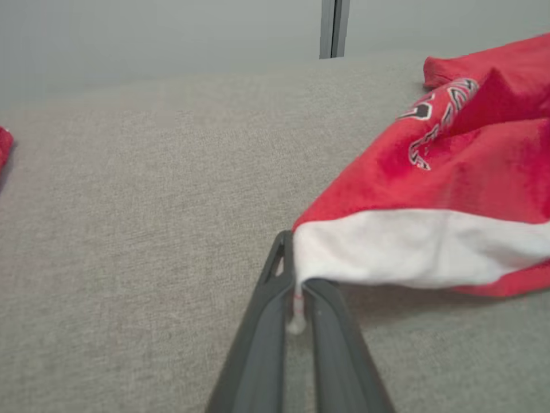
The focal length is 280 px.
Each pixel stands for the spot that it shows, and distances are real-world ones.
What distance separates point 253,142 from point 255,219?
0.254 feet

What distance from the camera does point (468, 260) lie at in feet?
0.360

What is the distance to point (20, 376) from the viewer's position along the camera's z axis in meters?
0.123

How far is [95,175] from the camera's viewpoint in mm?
204

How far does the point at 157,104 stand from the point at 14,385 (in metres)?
0.233

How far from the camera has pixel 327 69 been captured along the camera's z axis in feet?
1.060

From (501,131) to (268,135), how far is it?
0.501 feet

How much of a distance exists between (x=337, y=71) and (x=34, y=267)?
317mm

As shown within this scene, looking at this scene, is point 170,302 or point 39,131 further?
point 39,131

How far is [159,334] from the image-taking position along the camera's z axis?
5.12 inches

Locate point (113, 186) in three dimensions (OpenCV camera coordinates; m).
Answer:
(-0.105, -0.013, 0.194)

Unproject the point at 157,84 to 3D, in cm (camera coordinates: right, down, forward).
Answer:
(-12.9, -13.4, 31.9)

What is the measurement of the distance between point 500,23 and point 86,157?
0.970m

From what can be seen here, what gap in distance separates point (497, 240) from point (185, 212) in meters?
0.161

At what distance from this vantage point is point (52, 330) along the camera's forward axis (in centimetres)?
13.4

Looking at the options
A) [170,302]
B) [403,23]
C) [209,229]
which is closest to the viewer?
[170,302]

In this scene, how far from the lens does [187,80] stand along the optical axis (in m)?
0.322

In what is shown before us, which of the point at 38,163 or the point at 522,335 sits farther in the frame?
the point at 38,163

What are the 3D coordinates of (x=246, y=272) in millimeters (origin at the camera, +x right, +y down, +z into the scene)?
(-14, 34, 145)

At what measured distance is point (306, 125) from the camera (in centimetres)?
23.1

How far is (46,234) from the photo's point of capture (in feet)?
0.559

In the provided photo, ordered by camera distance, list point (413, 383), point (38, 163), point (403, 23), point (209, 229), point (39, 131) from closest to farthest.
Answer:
point (413, 383) < point (209, 229) < point (38, 163) < point (39, 131) < point (403, 23)

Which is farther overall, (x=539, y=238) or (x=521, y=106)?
(x=521, y=106)
